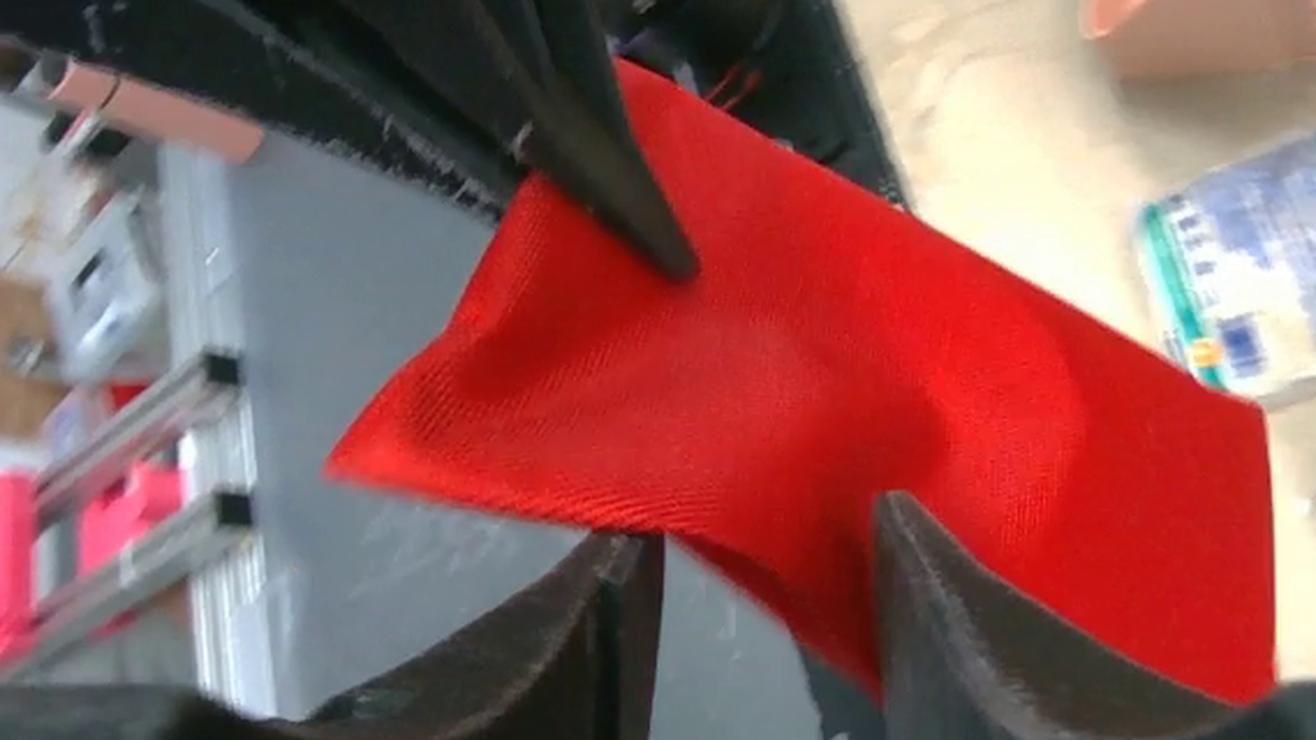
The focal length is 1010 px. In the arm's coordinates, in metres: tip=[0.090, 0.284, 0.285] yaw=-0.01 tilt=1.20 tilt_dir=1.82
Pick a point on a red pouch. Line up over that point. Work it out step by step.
Red pouch: at (866, 387)
Going straight down, the gripper lands at: (766, 504)
Gap right in the image ≈ 0.002 m
Gap up in the image ≈ 0.024 m
Image right, in the arm's axes = (cos(yaw), sin(yaw)) = (cos(-0.01), sin(-0.01)) = (1.000, -0.010)
Image up, in the arm's axes = (-sin(yaw), cos(yaw)) = (0.010, 1.000)
Move = gap right × image right + gap up × image up = 0.002 × (1.000, -0.010) + 0.024 × (0.010, 1.000) = (0.002, 0.024) m
Target = tip + move = (0.090, 0.284) + (0.002, 0.024) = (0.092, 0.308) m
Length of the move = √(0.002² + 0.024²) = 0.024 m
Lined up before moving (within 0.02 m)? 0.024 ≥ 0.02, so no
